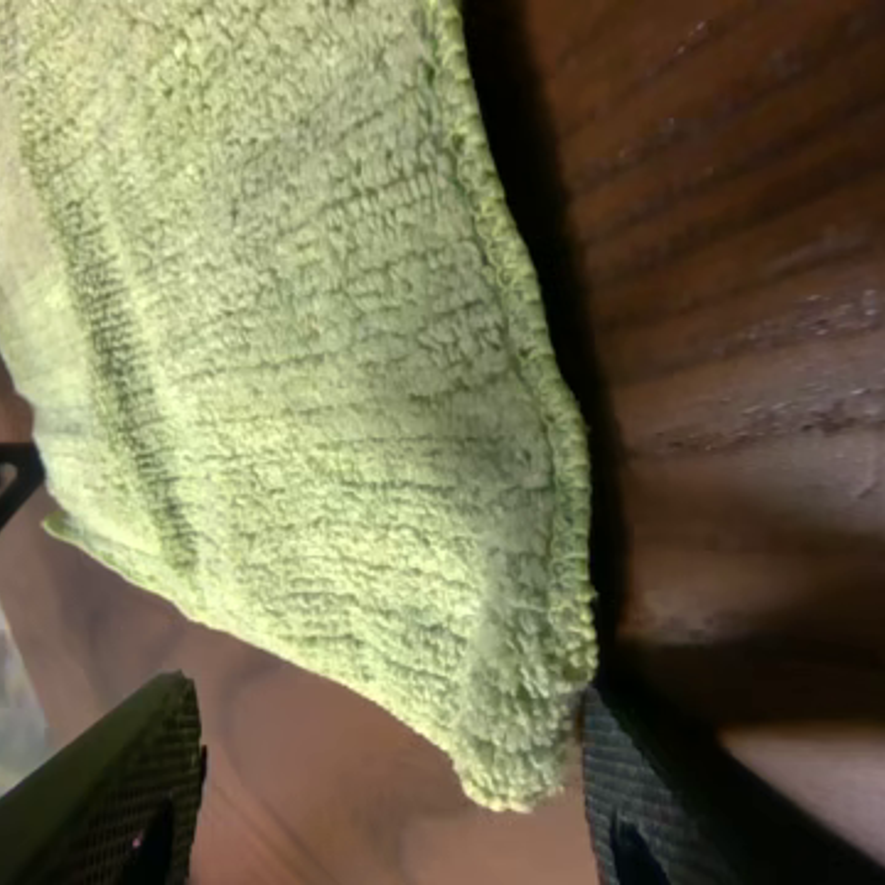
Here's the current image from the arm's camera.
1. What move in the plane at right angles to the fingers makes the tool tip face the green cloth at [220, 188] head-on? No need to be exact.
3 centimeters to the left, then 6 centimeters up
